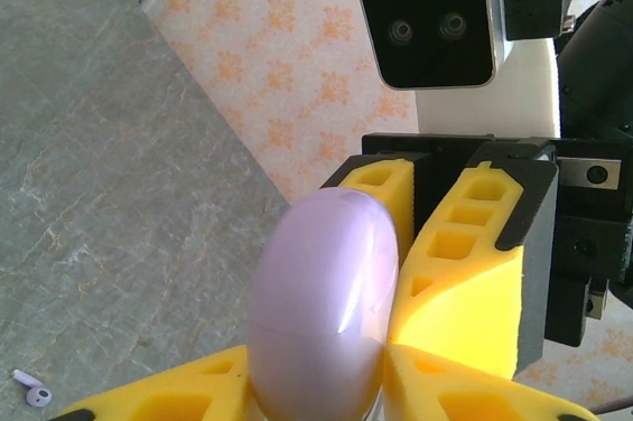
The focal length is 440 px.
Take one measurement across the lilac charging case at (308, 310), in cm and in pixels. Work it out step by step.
Real size ≈ 2.6 cm
Edges: (250, 301), (387, 323)
Size in pixels = √((387 − 250)² + (323 − 301)²) = 139 px
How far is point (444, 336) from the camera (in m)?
0.10
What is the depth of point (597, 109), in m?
0.19
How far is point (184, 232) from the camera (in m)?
0.51
